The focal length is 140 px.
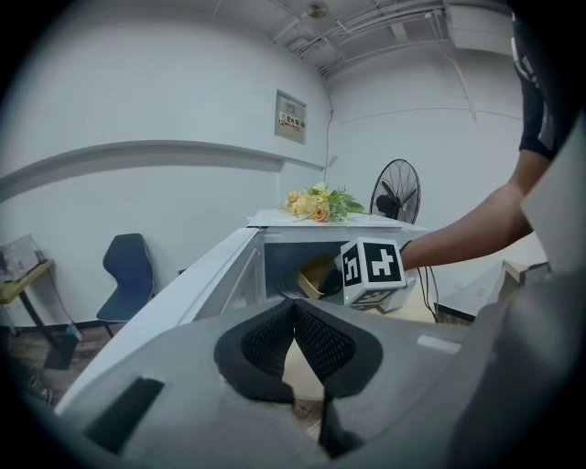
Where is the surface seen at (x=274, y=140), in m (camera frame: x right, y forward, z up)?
(-0.184, 1.206, 0.889)

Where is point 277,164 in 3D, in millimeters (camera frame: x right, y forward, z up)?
(-168, 1440, 742)

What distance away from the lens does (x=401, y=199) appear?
1041 millimetres

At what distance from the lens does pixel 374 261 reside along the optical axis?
6.14 inches

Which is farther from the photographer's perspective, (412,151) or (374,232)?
(412,151)

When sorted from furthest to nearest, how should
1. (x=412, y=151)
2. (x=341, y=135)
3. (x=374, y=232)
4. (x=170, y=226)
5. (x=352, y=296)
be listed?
(x=341, y=135)
(x=412, y=151)
(x=170, y=226)
(x=374, y=232)
(x=352, y=296)

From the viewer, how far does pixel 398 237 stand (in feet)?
0.95

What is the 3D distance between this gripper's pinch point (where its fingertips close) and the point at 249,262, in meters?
0.08

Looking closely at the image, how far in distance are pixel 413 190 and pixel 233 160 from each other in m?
1.71

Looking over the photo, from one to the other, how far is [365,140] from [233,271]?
6.379 feet

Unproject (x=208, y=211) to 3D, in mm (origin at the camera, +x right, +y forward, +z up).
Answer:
(-736, 1087, 175)

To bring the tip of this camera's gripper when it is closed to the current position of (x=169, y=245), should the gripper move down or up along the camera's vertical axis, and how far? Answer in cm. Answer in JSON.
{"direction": "down", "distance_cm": 6.9}

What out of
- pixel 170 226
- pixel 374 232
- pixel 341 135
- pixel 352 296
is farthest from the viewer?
pixel 341 135

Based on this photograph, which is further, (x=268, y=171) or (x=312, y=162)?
(x=312, y=162)

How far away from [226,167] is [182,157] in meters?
0.38

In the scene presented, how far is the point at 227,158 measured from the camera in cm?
108.4

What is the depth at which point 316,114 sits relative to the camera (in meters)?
1.47

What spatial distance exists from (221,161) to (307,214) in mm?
1156

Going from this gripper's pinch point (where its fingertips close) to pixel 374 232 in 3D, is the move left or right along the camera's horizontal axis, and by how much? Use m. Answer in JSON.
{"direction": "right", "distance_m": 0.172}

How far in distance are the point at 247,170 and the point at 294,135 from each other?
68.0cm

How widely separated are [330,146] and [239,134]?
129.2cm

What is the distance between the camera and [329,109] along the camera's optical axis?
1.58 m

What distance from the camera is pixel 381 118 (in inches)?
46.48

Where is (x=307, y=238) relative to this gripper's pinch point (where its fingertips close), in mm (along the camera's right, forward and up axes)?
(18, 144, 40)

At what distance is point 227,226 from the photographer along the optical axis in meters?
1.24

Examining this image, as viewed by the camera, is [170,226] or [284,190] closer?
[170,226]

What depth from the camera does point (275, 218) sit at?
0.30 metres
